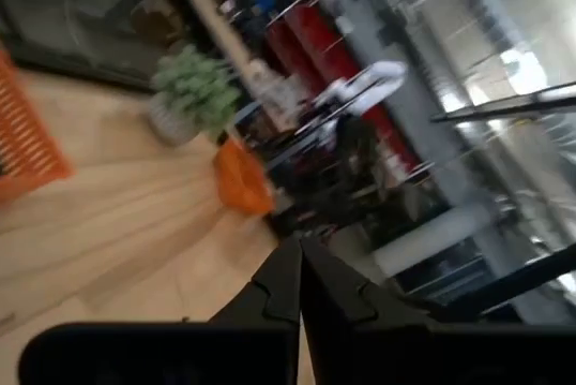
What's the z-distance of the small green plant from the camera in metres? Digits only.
0.54
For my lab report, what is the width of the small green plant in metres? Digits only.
0.14
